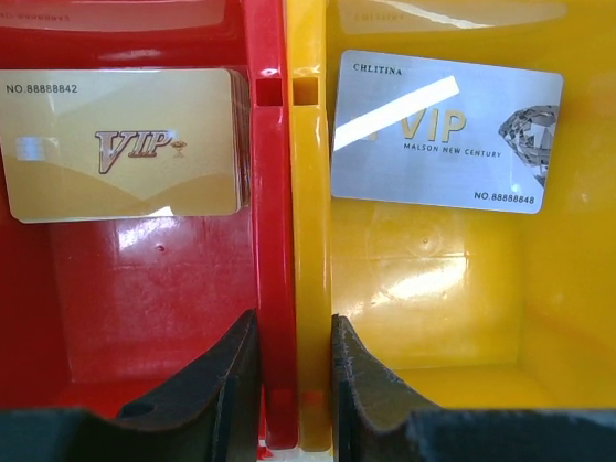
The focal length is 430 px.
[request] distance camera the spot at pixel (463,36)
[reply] Roughly 14.7 centimetres.
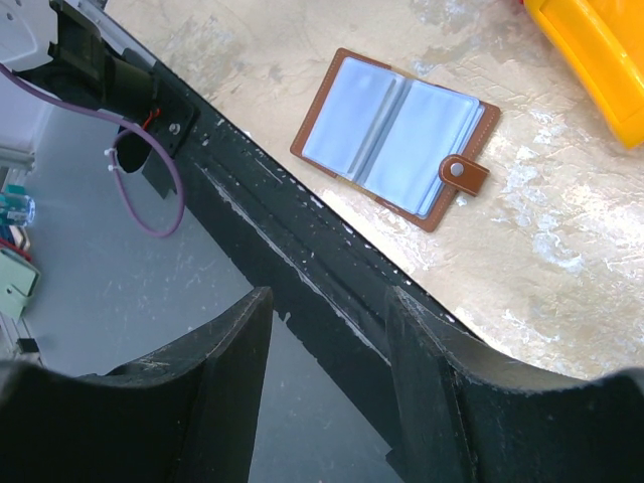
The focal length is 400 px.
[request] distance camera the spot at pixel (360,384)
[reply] Roughly 32.9 centimetres.
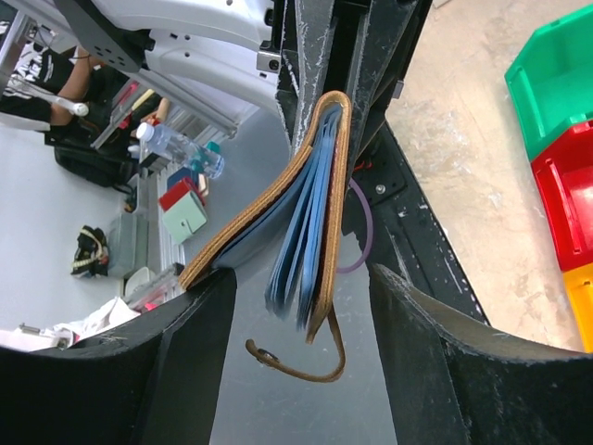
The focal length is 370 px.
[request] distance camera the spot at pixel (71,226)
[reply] Roughly 245.9 centimetres.
